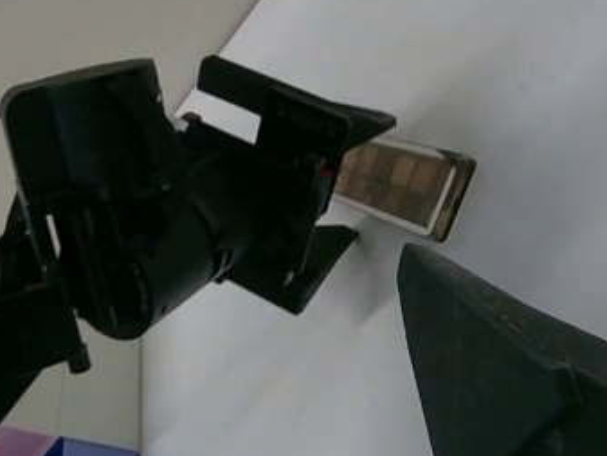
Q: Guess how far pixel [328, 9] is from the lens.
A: 61.9 centimetres
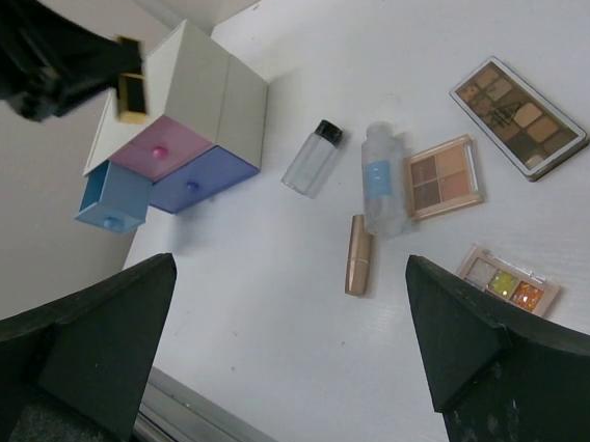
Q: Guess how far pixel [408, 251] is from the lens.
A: 37.8 centimetres
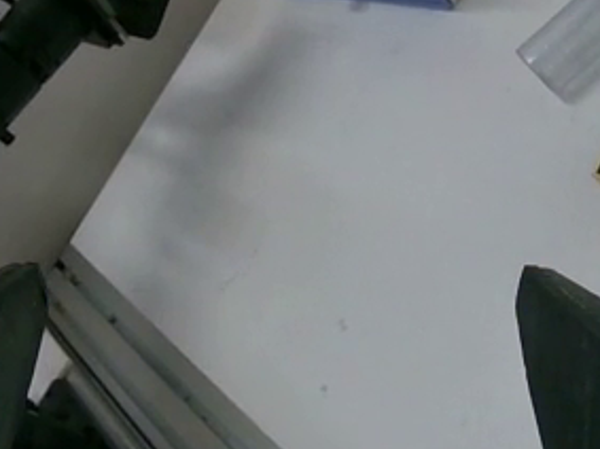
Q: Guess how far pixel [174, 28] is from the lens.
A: 89.2 centimetres
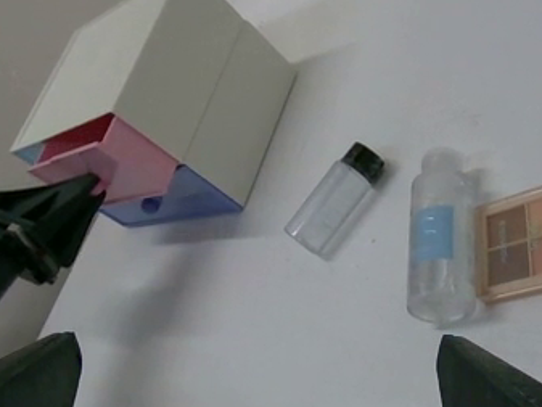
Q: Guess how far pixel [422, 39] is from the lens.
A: 56.8 centimetres
